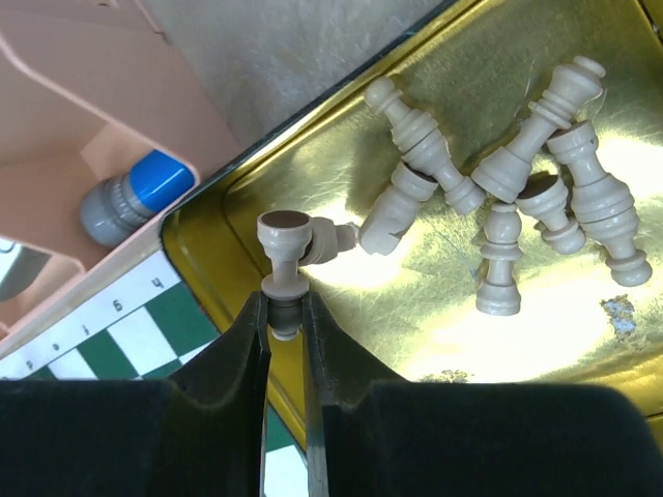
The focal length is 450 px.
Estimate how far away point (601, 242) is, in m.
0.150
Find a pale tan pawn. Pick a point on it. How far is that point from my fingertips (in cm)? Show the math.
Where the fingertips would meet: pixel (286, 301), depth ≈ 15.0 cm
Pale tan pawn: pixel (601, 204), depth ≈ 14.4 cm
Ahead = object depth − fingertip depth = 14.4 − 15.0 = -0.6 cm
Right of the fingertips ≈ 10.2 cm
Down from the fingertips ≈ -3.2 cm
Distance = √(ahead² + right² + down²) = √((-0.6)² + 10.2² + (-3.2)²) = 10.7 cm
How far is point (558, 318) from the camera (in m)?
0.175
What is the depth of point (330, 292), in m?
0.209
